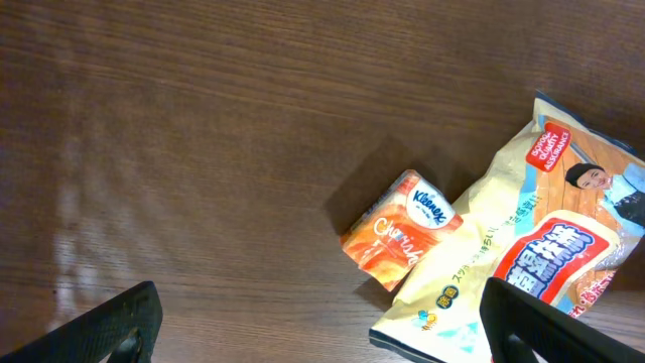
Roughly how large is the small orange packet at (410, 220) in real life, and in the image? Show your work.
Physical size ≈ 7.6 cm
Opposite edges: (362, 269), (438, 192)
Apparent size = sqrt((438 - 362)^2 + (269 - 192)^2) = 108 px
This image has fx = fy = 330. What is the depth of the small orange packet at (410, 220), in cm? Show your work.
Distance = focal length * physical size / apparent size = 330 * 7.6 / 108 = 23.2 cm
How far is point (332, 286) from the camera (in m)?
0.266
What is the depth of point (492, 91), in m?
0.241
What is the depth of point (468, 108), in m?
0.243
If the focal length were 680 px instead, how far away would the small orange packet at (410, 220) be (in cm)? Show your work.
Distance = focal length * physical size / apparent size = 680 * 7.6 / 108 = 47.9 cm
